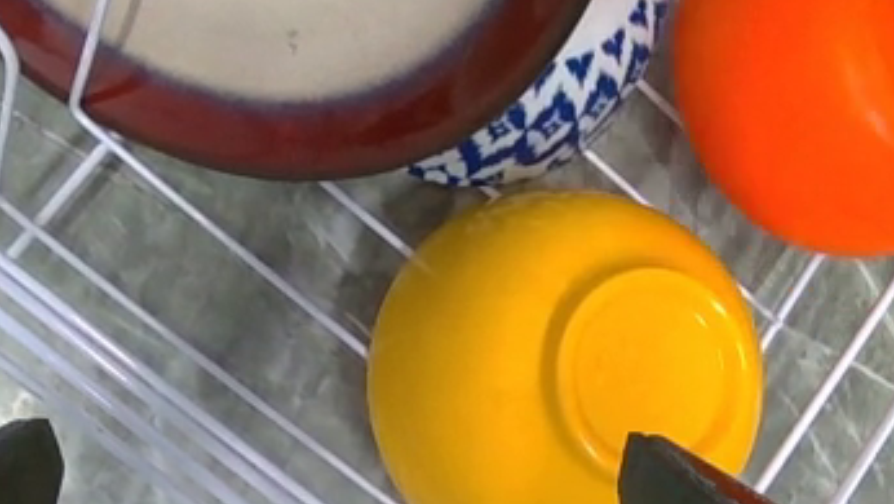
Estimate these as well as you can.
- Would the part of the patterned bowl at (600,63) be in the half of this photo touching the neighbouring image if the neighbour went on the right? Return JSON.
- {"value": "yes"}
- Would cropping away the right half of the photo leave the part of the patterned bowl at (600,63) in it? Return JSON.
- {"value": "no"}
